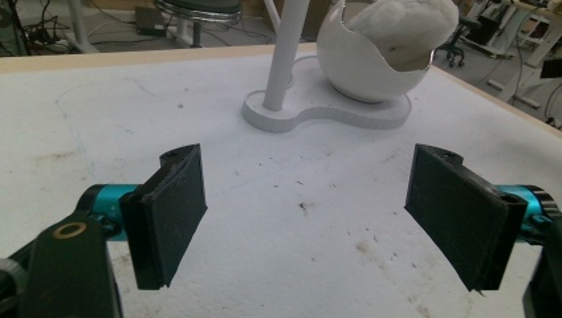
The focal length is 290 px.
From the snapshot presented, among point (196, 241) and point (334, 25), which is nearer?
point (196, 241)

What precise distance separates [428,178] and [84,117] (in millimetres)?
258

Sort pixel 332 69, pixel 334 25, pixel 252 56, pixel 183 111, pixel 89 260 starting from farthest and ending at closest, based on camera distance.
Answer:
pixel 252 56 → pixel 332 69 → pixel 334 25 → pixel 183 111 → pixel 89 260

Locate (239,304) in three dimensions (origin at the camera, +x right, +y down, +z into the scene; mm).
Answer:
(-23, 78, 155)

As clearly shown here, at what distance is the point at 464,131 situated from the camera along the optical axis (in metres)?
0.395

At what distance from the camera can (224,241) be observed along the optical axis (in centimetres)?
18.1

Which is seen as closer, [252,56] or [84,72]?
[84,72]

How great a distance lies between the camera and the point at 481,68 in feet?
11.017

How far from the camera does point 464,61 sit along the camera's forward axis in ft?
11.231

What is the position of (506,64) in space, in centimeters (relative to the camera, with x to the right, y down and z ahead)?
(289.5, -121.7, 365.7)

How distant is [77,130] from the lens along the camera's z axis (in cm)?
22.3

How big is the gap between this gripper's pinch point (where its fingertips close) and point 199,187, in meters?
0.041

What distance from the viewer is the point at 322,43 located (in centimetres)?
32.6

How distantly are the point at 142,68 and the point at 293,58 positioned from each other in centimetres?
17.4

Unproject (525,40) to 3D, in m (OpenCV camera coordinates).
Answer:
(3.016, -1.467, 3.527)

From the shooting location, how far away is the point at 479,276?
72mm

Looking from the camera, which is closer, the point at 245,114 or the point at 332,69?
the point at 245,114

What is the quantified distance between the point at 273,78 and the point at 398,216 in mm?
165

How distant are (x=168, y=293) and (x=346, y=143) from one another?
0.704 feet

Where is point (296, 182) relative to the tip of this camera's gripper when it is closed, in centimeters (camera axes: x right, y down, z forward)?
(0.3, 1.2, 12.5)

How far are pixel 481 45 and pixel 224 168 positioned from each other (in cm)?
468.6

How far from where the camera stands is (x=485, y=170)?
0.327 meters

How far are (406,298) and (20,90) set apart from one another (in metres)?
0.341

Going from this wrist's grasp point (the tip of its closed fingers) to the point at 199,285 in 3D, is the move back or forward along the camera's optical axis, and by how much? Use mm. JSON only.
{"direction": "forward", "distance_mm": 44}

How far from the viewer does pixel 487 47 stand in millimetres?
3753

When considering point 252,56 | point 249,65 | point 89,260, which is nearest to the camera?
point 89,260

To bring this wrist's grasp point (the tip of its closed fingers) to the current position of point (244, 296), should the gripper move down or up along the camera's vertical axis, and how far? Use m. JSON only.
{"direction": "down", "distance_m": 0.068}
